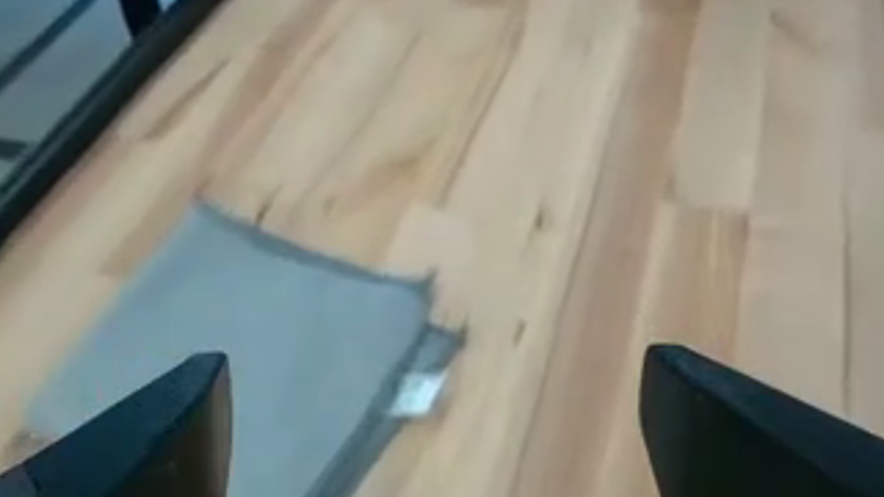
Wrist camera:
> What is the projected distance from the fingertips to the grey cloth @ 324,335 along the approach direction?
29 centimetres along the approach axis.
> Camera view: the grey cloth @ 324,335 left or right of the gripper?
For the grey cloth @ 324,335, it's left.
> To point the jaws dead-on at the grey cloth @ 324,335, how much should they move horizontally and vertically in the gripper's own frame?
Move the gripper 2 centimetres to the left and 14 centimetres down.
